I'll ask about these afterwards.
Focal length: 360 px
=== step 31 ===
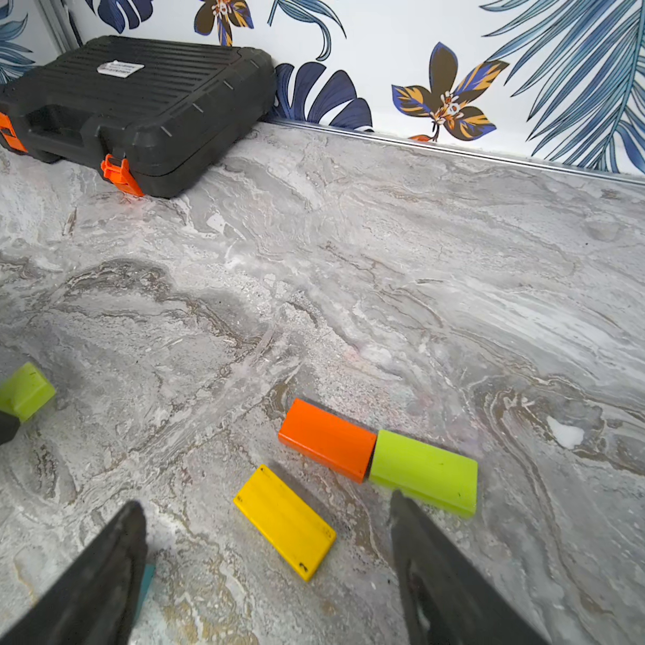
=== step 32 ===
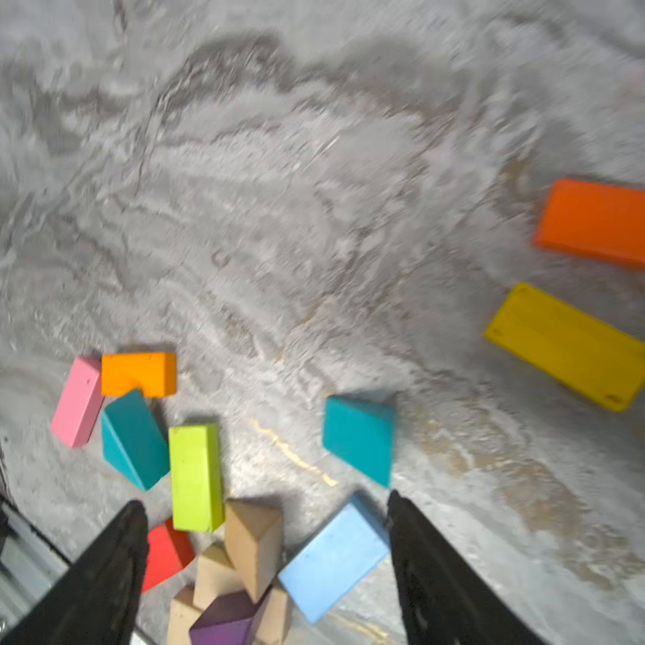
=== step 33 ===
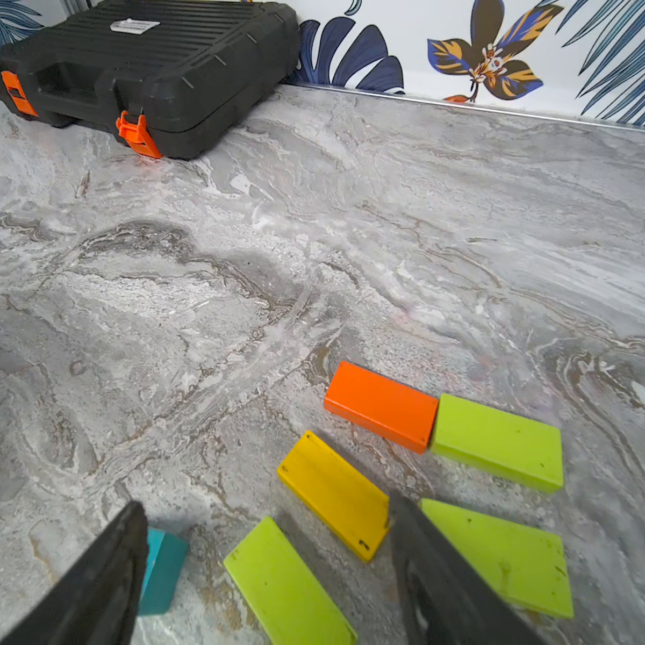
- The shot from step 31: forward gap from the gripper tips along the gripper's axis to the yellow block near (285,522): 7.9 centimetres
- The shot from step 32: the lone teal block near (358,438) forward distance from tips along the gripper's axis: 7.9 centimetres
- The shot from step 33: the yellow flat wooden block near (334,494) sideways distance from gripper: right 3.2 centimetres
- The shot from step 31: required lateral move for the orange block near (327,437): right
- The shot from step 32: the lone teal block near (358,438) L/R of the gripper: right
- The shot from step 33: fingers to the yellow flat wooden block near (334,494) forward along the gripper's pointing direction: 6.8 centimetres
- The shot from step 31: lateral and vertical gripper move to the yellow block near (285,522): right 0.7 centimetres / down 11.1 centimetres
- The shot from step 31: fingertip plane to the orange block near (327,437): 12.0 centimetres
